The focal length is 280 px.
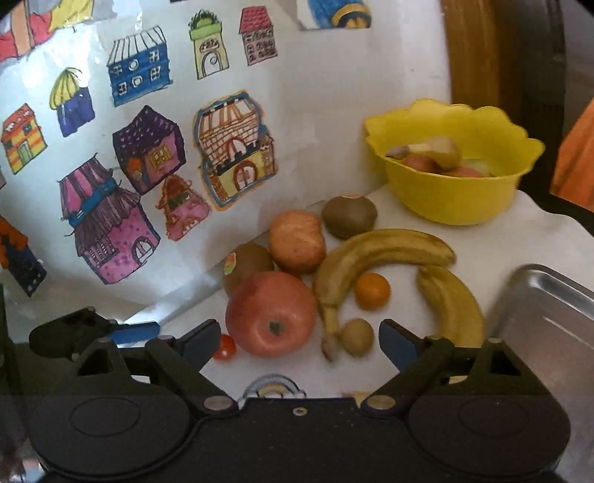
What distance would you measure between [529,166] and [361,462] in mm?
299

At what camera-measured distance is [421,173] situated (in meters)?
0.233

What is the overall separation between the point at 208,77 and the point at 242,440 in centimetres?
25.9

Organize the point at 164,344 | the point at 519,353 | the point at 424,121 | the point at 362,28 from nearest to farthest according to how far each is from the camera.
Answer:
the point at 164,344 < the point at 519,353 < the point at 362,28 < the point at 424,121

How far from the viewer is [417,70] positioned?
33.9 cm

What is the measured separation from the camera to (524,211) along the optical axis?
0.934ft

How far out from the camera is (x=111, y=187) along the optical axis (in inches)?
7.48

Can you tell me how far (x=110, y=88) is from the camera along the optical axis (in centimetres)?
15.0

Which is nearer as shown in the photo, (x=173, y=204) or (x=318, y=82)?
(x=173, y=204)

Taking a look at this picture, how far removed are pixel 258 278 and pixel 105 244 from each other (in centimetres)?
14.6

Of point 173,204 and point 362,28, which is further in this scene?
point 362,28

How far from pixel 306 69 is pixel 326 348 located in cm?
27.8

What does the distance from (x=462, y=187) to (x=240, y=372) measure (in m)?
0.261

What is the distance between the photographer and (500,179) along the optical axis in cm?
19.2

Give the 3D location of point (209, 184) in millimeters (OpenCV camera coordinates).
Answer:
(-86, -68, 248)

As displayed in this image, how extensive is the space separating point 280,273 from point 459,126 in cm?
33.4

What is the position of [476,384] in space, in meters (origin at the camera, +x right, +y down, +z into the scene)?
(0.045, 0.033, 0.055)

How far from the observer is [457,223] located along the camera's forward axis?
0.282 metres

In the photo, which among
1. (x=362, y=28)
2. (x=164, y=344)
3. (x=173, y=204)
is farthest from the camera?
(x=362, y=28)

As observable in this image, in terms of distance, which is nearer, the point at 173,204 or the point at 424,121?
the point at 173,204

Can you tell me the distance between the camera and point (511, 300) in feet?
0.658

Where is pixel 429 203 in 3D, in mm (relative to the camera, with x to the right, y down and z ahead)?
(139, -57, 272)

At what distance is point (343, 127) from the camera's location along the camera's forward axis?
31.9 cm
